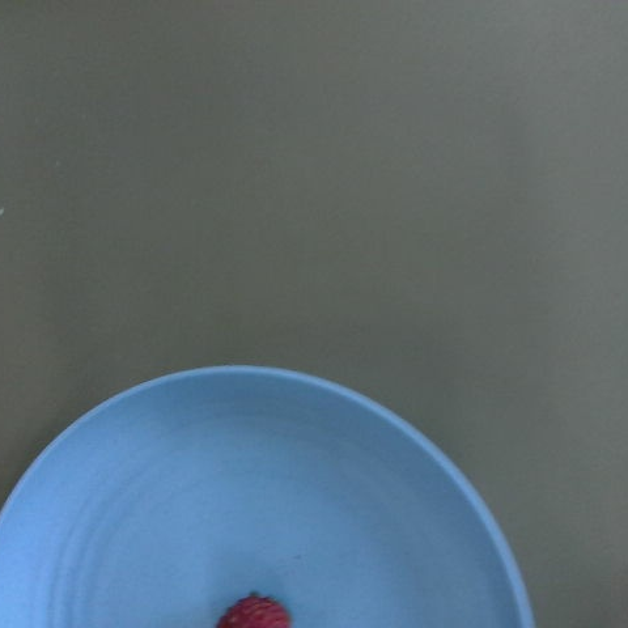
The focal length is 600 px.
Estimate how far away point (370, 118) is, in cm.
24.9
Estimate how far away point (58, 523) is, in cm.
24.5
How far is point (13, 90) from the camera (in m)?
0.276
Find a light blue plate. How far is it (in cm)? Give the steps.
Position in the image: (209, 487)
Edges: (11, 497), (476, 497)
Apparent size = 476 − 11 = 465 px
Actual size ≈ 18.1 cm
Distance = focal length × actual size / apparent size = 600 × 18.1 / 465 = 23.4 cm
